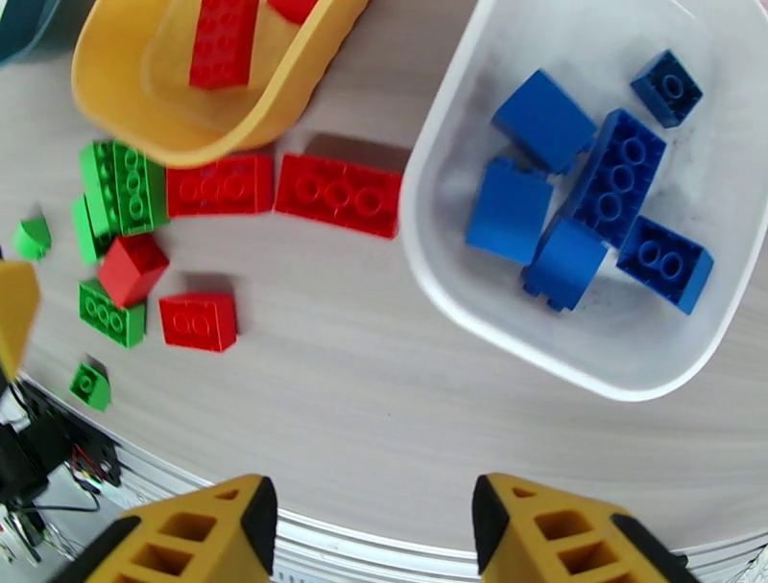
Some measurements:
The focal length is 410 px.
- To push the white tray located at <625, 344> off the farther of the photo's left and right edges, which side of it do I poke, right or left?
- Right.
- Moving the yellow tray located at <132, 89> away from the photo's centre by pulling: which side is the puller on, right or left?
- Left.
